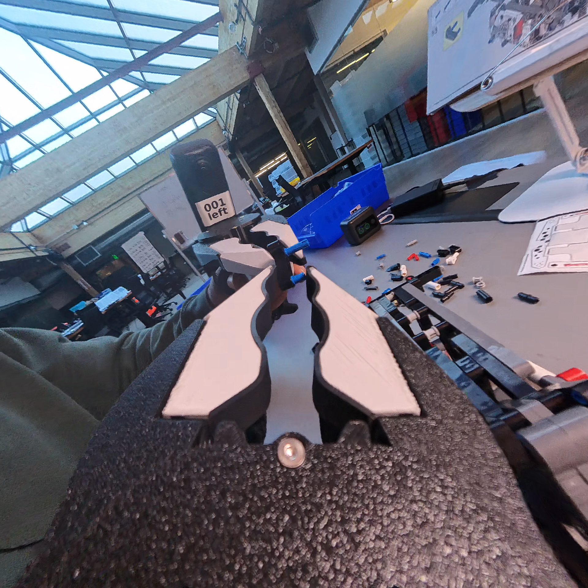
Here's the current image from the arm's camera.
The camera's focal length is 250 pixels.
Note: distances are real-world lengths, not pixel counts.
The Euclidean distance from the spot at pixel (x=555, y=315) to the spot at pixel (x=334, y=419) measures 9.3 inches.
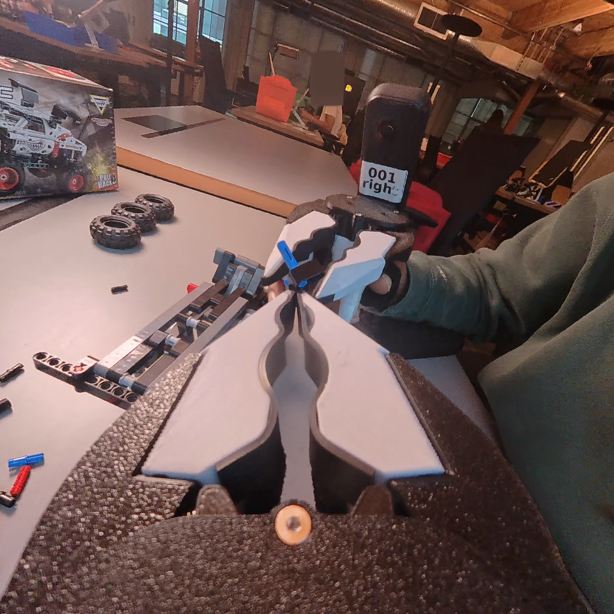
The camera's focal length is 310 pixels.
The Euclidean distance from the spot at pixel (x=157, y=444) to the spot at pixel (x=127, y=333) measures 10.0 inches.
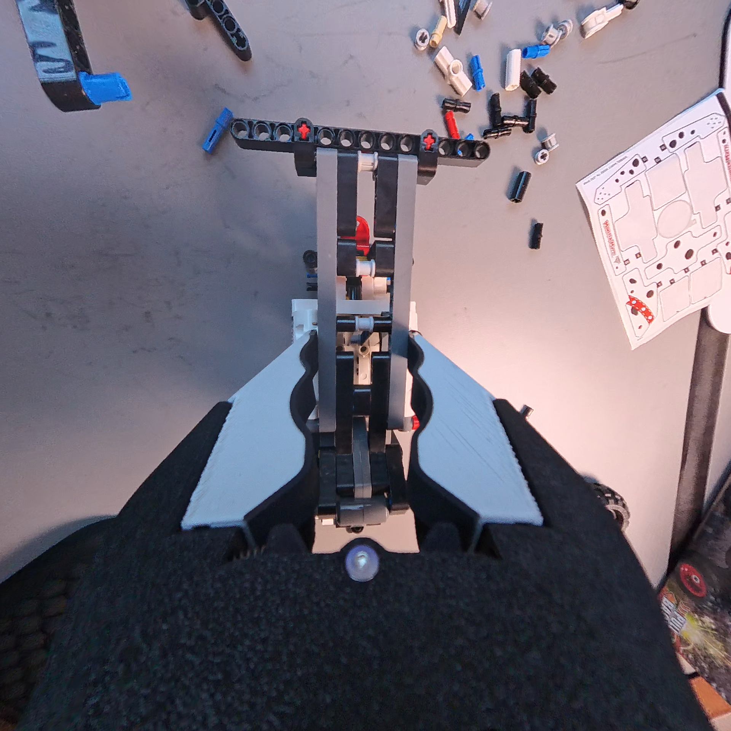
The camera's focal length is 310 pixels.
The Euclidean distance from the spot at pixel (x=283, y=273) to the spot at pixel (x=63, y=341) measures 5.3 inches.
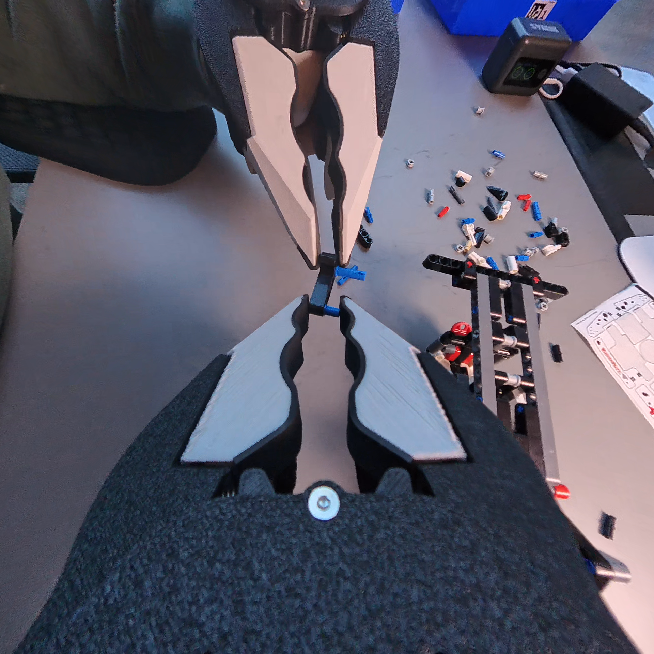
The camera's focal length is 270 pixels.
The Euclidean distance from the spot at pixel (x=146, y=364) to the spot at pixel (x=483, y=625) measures 8.5 inches.
